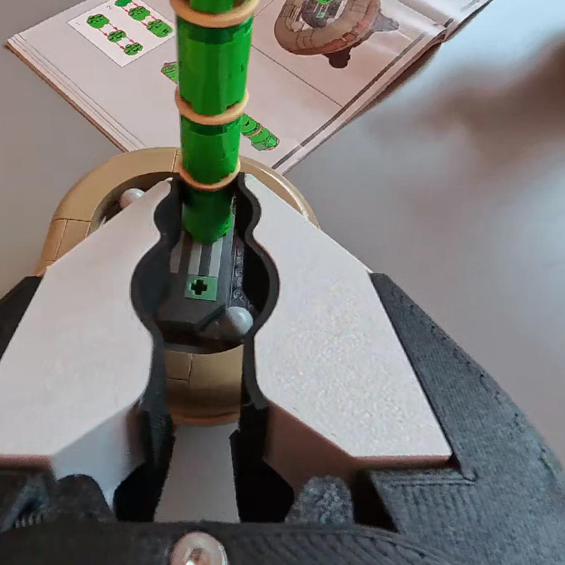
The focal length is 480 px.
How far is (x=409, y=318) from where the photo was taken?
90 millimetres

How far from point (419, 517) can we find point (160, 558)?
0.101ft

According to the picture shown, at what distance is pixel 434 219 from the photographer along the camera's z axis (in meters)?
0.242

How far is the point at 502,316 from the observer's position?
226 mm

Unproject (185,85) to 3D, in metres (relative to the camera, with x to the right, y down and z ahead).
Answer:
(-0.021, -0.043, 0.099)

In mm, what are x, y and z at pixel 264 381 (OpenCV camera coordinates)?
(-4, 14, 77)

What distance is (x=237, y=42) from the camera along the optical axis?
0.091 meters

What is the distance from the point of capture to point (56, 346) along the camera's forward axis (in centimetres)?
7.7

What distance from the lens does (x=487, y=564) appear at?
6.1cm

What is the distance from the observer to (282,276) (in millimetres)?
96

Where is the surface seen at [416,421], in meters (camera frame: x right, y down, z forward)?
(0.018, 0.019, 0.074)

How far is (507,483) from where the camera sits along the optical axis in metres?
0.069

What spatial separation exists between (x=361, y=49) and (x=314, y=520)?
27.0 centimetres

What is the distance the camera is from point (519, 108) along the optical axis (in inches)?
11.10
